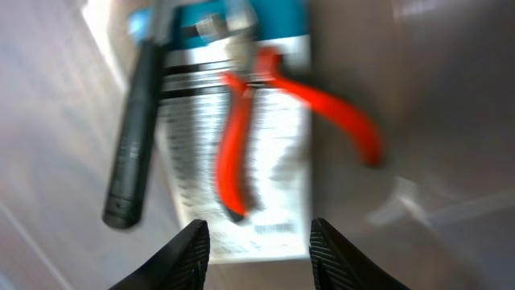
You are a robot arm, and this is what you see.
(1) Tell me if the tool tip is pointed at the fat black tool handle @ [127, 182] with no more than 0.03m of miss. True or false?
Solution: False.
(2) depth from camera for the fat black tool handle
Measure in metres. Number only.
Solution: 0.121
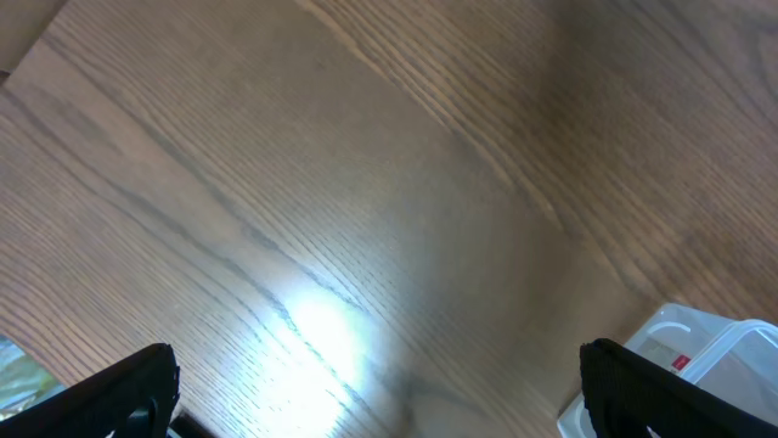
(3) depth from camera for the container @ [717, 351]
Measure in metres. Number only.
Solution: 0.276
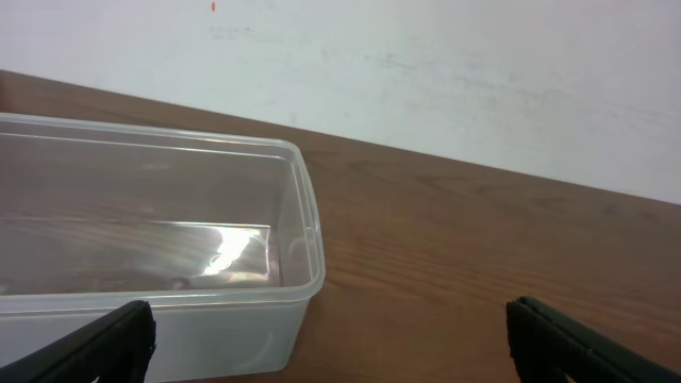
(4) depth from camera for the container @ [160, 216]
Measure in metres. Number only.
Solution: 0.345
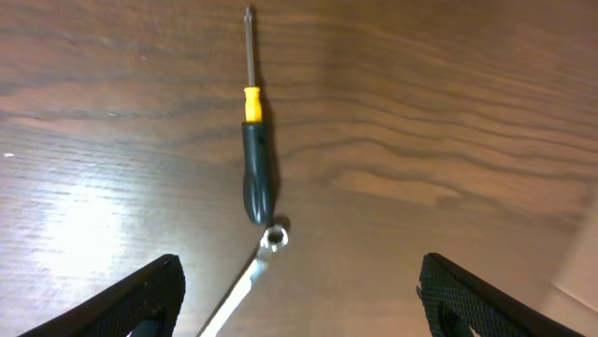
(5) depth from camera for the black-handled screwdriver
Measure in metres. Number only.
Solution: 0.219
